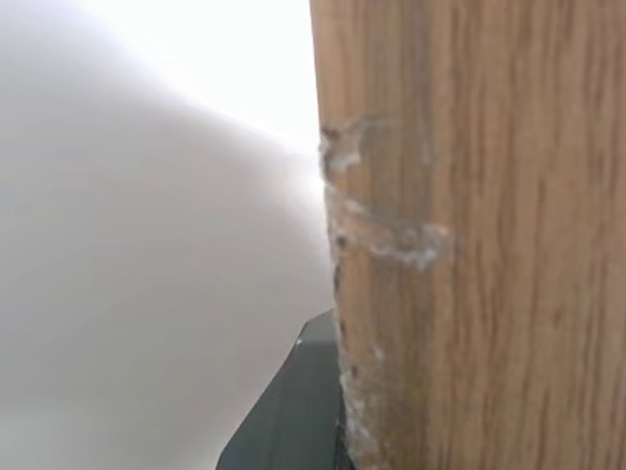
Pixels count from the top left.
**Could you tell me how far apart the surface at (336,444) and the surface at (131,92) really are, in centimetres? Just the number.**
13.7

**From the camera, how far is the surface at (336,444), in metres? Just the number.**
0.062

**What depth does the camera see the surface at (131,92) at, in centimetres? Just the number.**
17.4

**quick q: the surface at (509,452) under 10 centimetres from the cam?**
Yes

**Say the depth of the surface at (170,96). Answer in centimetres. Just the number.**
18.3

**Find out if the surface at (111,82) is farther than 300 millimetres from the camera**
No

